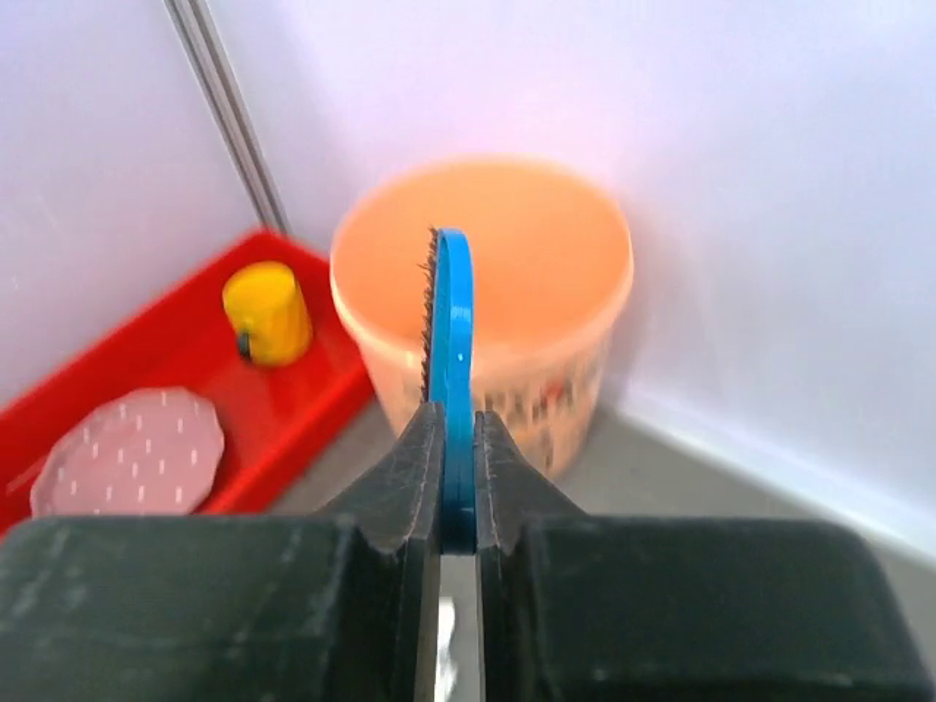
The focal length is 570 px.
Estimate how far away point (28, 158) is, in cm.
55.6
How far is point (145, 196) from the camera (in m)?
0.667
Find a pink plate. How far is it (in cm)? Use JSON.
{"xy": [144, 454], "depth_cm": 61.4}
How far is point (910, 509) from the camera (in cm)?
51.0
